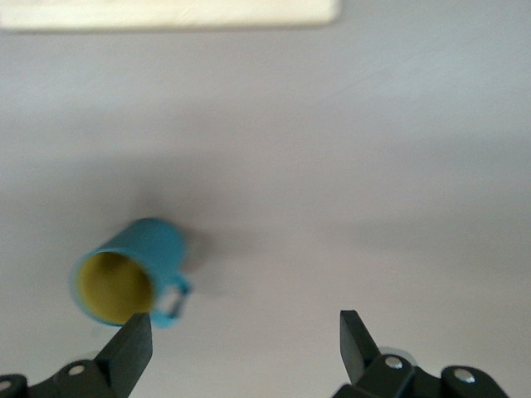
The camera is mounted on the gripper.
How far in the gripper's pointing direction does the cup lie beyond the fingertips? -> About 0.176 m.
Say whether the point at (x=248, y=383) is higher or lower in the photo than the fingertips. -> Lower.
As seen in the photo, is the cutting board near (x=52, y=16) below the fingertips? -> No.
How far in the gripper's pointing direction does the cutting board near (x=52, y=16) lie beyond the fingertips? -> About 0.178 m.
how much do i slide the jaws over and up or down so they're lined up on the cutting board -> Left 0.199 m; up 0.222 m.
